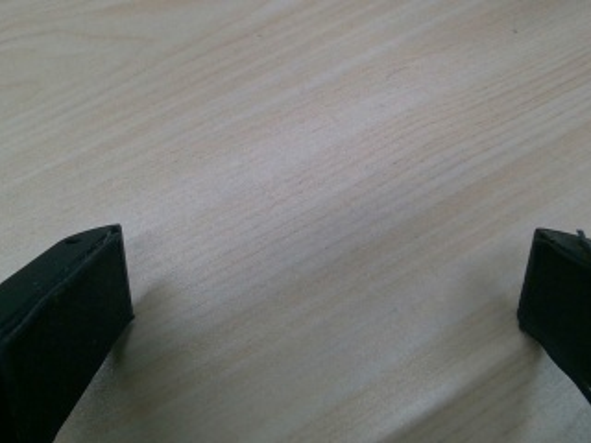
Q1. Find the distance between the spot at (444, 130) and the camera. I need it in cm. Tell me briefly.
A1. Close to 12.3 centimetres.

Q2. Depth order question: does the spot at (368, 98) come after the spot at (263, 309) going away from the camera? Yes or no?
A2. Yes.

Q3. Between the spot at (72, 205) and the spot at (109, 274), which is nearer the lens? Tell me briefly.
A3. The closer one is the spot at (109, 274).

